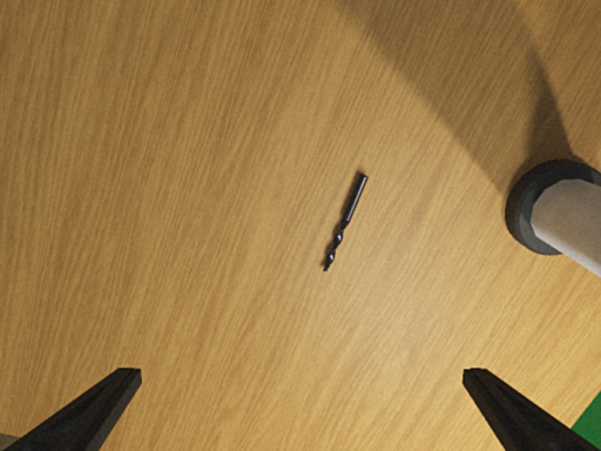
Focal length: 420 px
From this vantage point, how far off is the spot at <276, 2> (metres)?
Roughly 0.321 m
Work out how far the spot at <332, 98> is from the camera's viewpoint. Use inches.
Roughly 13.7 in
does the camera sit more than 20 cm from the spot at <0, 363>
Yep
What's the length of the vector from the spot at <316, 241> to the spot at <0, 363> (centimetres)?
Roughly 33.6 cm
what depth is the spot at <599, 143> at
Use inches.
Roughly 15.0 in
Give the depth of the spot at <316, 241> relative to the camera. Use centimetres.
Roughly 39.4 cm
